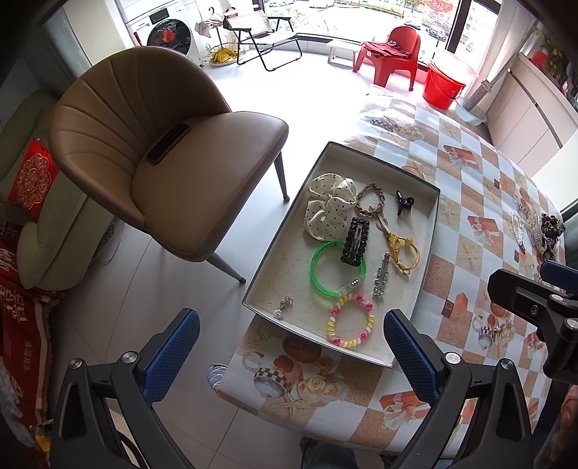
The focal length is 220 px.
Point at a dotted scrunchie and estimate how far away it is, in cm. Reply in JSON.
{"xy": [329, 211], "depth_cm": 29.6}
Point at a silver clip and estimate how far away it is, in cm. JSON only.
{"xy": [381, 276], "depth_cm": 29.2}
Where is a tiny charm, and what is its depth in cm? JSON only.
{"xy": [283, 304], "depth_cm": 29.3}
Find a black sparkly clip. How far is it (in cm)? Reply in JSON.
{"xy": [356, 240], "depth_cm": 30.1}
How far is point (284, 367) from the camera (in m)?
0.265
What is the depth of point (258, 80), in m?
1.377
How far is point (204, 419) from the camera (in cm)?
70.5
